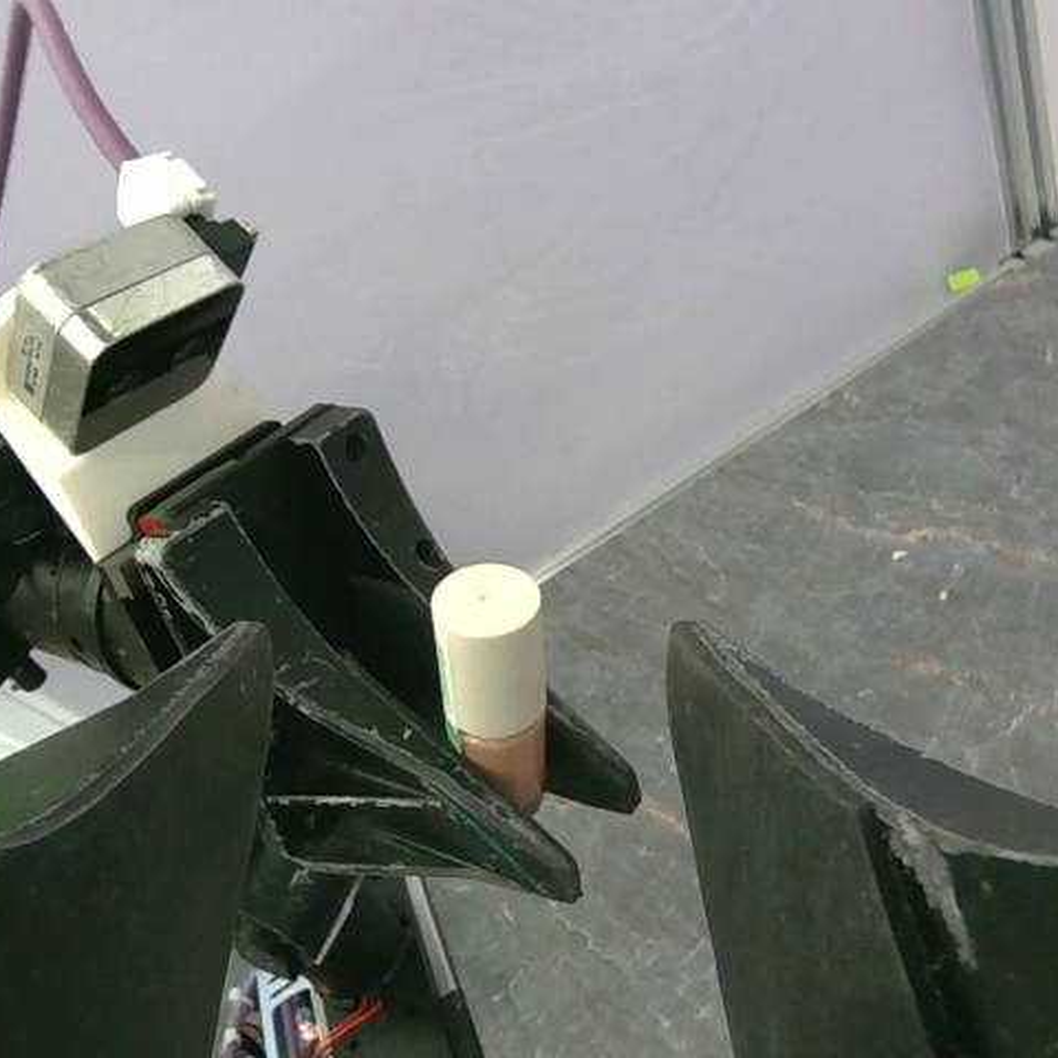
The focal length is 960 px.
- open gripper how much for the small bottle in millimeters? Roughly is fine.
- About 22 mm, judging by the image.
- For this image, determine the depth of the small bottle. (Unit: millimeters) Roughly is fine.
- 201 mm.
